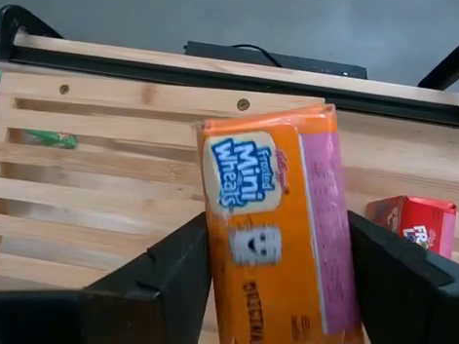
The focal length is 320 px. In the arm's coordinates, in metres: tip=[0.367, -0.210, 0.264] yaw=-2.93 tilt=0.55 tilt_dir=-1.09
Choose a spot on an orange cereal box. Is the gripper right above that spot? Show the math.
Orange cereal box: pixel (275, 237)
Going straight down, the gripper lands at: (280, 222)
Offset right in the picture ≈ 0.000 m
Offset up in the picture ≈ -0.004 m
Picture right, in the arm's axes = (cos(yaw), sin(yaw)) = (cos(-2.93), sin(-2.93)) = (-0.978, -0.210)
Picture up, in the arm's axes = (-sin(yaw), cos(yaw)) = (0.210, -0.978)
Move = offset right × picture right + offset up × picture up = 0.000 × (-0.978, -0.210) + (-0.004) × (0.210, -0.978) = (-0.001, 0.004) m
New position = tip + move = (0.367, -0.210) + (-0.001, 0.004) = (0.366, -0.206) m
Distance to move = √((-0.001)² + 0.004²) = 0.004 m
Lined up (within 0.02 m)? 0.004 < 0.02, so yes
